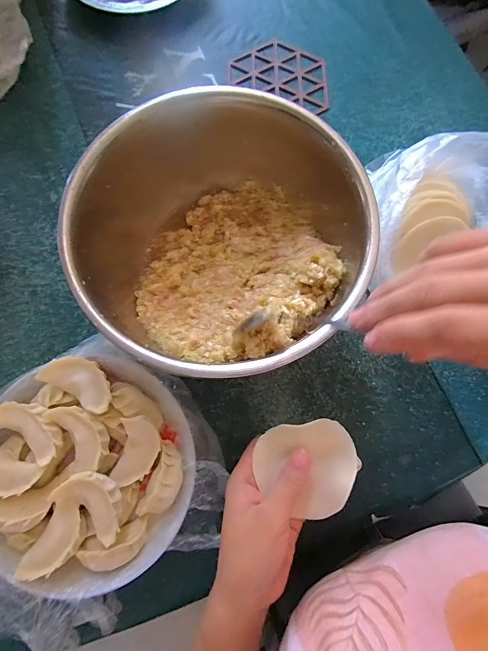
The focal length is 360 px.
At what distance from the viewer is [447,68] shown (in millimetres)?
464

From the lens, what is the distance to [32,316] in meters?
0.384

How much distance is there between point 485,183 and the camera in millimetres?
378

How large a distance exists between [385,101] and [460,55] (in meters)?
0.125

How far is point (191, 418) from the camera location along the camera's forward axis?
32.5 centimetres

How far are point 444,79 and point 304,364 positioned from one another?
41.2cm

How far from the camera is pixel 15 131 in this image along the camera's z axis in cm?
44.0

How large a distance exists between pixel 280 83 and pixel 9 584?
1.930 feet

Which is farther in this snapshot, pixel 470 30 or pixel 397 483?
pixel 470 30

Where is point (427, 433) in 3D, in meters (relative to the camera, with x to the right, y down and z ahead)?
(0.183, 0.107, 0.360)

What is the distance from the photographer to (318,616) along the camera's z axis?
0.780ft

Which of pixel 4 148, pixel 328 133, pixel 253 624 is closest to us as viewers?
pixel 253 624

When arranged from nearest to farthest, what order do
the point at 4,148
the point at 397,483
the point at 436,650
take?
1. the point at 436,650
2. the point at 397,483
3. the point at 4,148

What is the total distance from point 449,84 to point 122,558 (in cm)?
63.8

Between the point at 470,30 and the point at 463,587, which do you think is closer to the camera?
the point at 463,587

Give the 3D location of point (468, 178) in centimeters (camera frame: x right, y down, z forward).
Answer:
(23.6, -15.5, 38.1)

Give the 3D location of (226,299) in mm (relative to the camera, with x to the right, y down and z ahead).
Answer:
(-17, -25, 344)

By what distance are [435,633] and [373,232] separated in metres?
0.271

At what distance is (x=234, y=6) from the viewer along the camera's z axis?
0.483m

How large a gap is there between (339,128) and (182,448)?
414 mm

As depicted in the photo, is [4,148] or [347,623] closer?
[347,623]

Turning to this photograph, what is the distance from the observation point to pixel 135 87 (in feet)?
1.489

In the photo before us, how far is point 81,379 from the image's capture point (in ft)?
1.061
